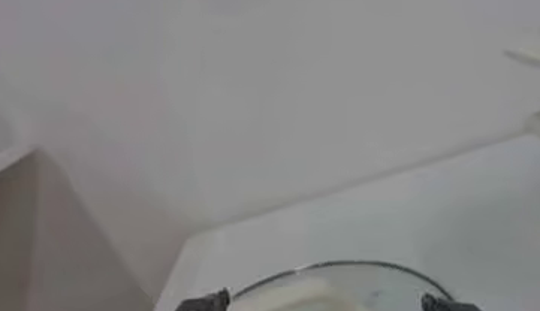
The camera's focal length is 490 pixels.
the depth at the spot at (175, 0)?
25.8 in.

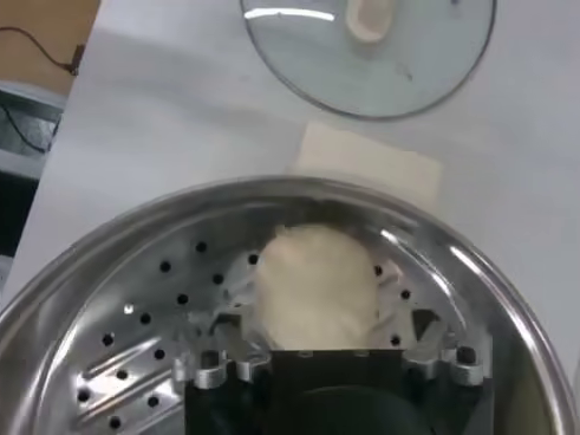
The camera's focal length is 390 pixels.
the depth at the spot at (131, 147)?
15.5 in.

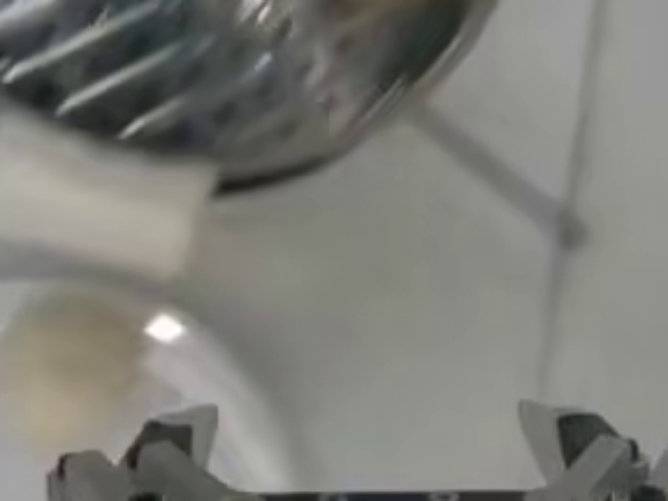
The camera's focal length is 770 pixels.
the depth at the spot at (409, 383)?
21.9 in.

